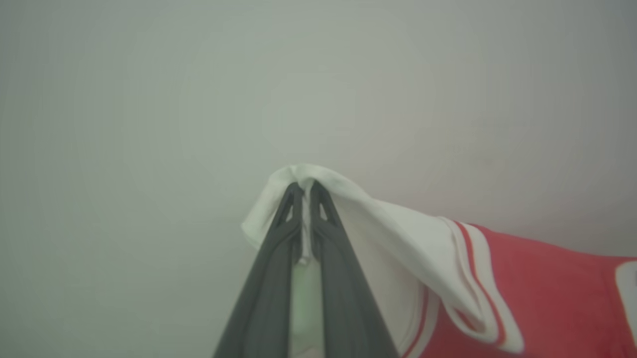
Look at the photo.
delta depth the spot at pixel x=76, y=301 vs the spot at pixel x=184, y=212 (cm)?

4.1 cm

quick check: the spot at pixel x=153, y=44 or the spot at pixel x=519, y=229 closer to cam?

The spot at pixel x=153, y=44

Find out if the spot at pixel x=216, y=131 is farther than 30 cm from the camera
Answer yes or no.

No

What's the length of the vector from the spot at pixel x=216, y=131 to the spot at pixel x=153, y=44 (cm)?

8.3 cm

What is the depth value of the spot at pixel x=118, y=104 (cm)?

19.6 cm

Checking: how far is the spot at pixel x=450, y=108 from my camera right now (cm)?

20.5 cm

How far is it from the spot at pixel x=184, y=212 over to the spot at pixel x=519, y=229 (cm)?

32.0 cm

